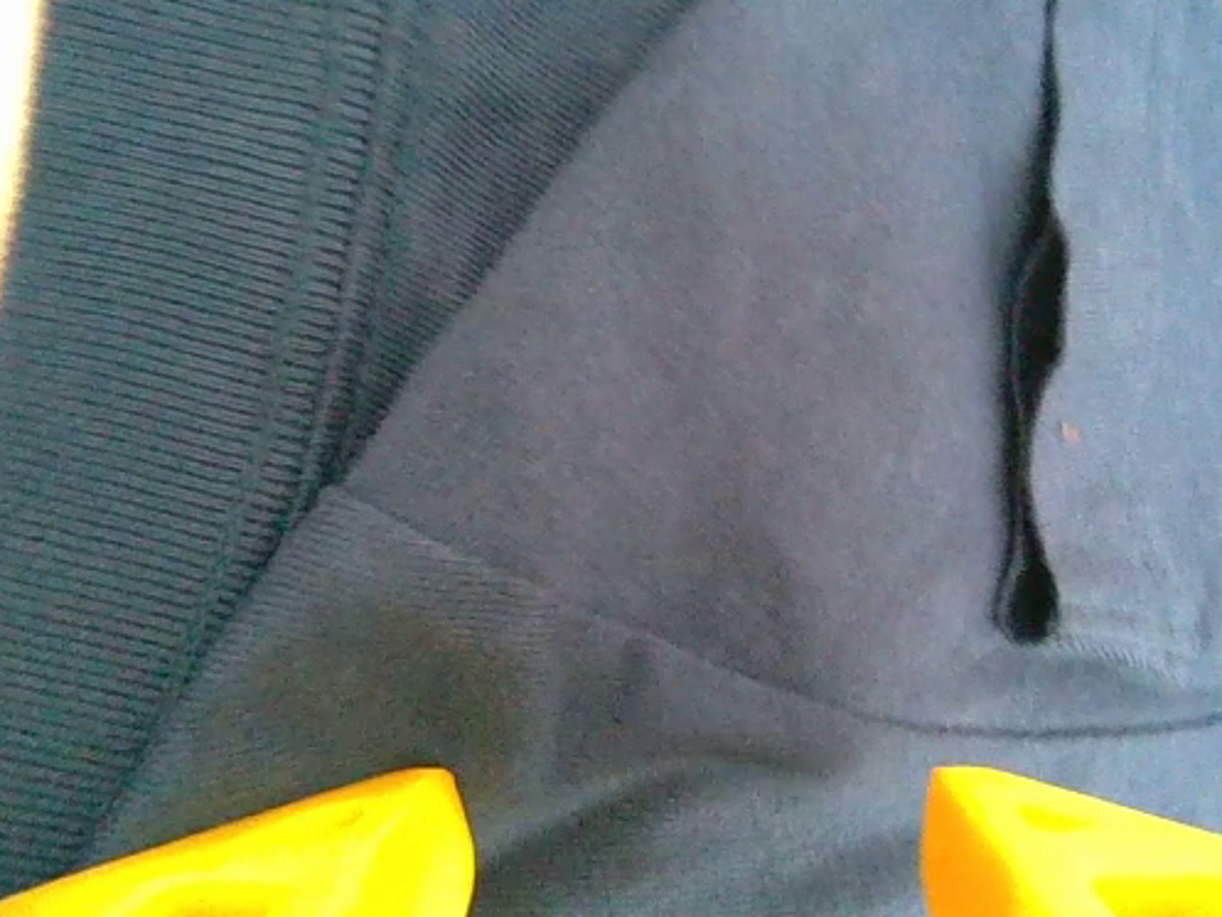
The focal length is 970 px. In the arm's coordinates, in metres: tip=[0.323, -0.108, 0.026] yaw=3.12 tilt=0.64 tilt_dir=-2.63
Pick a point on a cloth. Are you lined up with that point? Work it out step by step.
Cloth: at (628, 532)
Spot straight below the gripper: (635, 781)
Gap right in the image ≈ -0.002 m
Gap up in the image ≈ 0.027 m
Image right, in the arm's axes = (cos(yaw), sin(yaw)) = (cos(3.12), sin(3.12)) = (-1.000, 0.022)
Image up, in the arm's axes = (-sin(yaw), cos(yaw)) = (-0.022, -1.000)
Move = gap right × image right + gap up × image up = -0.002 × (-1.000, 0.022) + 0.027 × (-0.022, -1.000) = (0.001, -0.027) m
New position = tip + move = (0.323, -0.108) + (0.001, -0.027) = (0.324, -0.135) m
Length of the move = √(0.001² + (-0.027)²) = 0.027 m
Lined up (within 0.02 m)? 0.027 ≥ 0.02, so no
